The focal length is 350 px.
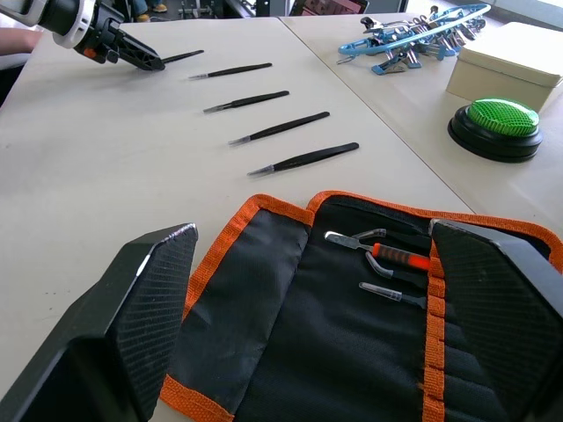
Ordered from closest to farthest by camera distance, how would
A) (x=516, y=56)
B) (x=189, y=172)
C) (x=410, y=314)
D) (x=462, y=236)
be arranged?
(x=462, y=236), (x=410, y=314), (x=189, y=172), (x=516, y=56)

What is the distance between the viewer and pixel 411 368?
7.02 inches

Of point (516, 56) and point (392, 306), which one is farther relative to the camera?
point (516, 56)

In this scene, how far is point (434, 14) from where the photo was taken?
57.0 cm

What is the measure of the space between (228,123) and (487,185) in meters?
0.255

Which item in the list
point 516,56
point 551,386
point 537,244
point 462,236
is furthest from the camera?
point 516,56

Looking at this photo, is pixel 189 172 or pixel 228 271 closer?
pixel 228 271

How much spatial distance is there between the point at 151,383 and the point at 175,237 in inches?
1.27

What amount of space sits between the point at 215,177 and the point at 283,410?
0.190m

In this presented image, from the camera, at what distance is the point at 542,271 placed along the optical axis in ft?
0.215

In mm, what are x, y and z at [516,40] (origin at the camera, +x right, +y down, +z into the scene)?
(307, -218, 439)

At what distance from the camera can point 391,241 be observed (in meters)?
0.242

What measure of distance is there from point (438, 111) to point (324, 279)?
0.958 ft

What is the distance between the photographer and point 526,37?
451 millimetres

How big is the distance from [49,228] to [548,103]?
54.5 cm

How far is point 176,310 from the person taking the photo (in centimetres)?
8.5

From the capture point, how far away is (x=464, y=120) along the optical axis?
1.148 feet

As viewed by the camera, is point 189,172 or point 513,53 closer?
point 189,172

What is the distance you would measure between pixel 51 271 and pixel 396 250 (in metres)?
0.228

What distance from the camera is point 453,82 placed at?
1.419ft

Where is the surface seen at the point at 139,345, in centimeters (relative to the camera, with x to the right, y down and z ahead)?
(-2.6, 2.6, 6.4)

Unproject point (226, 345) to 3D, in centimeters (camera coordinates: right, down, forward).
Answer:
(-2.8, 7.3, 18.4)

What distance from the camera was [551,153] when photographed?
34.3 cm
